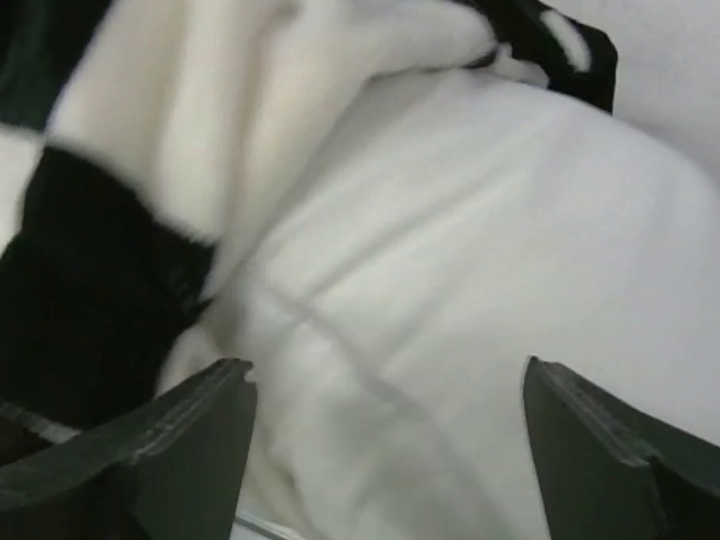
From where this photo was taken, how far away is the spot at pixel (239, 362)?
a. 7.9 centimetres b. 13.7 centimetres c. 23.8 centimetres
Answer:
b
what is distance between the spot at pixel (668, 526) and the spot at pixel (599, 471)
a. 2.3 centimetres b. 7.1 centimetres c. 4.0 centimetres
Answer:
a
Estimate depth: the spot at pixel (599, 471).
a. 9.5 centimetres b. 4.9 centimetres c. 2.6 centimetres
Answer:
a
